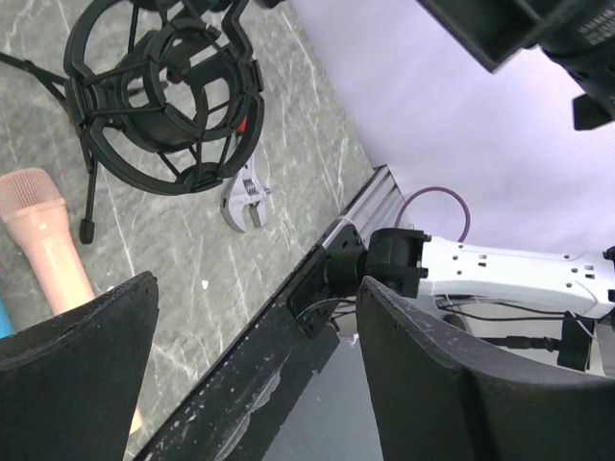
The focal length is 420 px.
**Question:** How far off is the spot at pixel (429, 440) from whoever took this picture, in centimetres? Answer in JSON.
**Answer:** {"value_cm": 8.4}

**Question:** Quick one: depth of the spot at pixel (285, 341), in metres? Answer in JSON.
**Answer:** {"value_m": 0.526}

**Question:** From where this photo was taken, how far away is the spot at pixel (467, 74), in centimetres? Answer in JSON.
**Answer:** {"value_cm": 65.3}

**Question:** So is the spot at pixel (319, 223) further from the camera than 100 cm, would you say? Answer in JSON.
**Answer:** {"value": false}

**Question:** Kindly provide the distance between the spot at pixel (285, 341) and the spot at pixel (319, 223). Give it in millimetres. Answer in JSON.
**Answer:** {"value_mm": 186}

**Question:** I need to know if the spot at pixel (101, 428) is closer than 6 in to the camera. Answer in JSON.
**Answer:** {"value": true}

